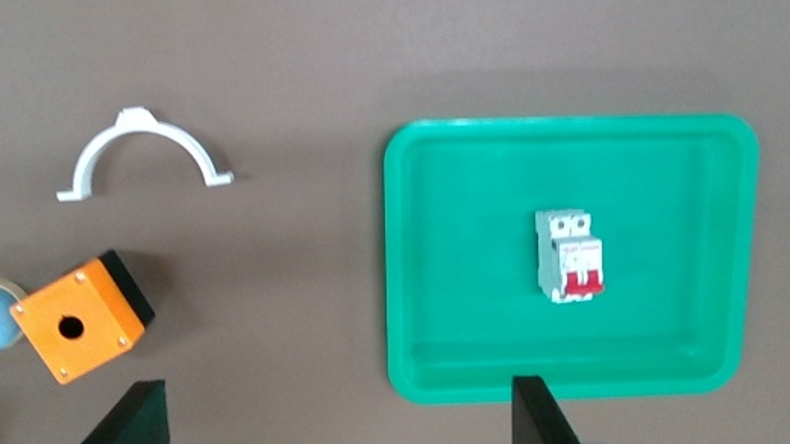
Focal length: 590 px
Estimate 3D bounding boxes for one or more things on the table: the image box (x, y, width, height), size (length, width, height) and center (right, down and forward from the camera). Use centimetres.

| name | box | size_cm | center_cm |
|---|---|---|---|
| orange box | [9, 252, 146, 133] | [8.0, 7.8, 6.5] | [-26.4, 7.7, 51.1] |
| white plastic arch | [58, 106, 176, 96] | [14.8, 7.4, 2.1] | [-21.9, -6.1, 50.1] |

